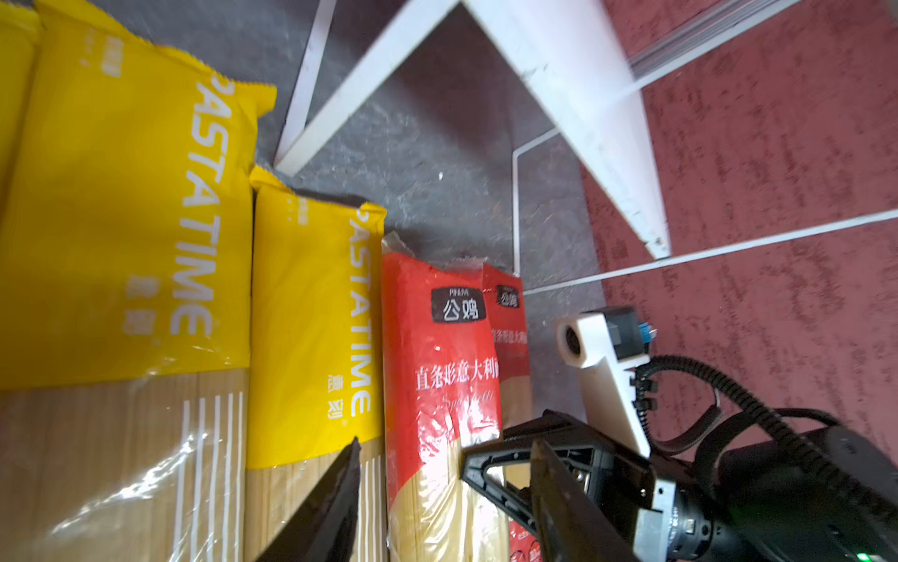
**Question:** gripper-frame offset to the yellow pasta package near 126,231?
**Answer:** 0.130 metres to the left / 0.047 metres up / 0.060 metres forward

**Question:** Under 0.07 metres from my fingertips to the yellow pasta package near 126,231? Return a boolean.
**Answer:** false

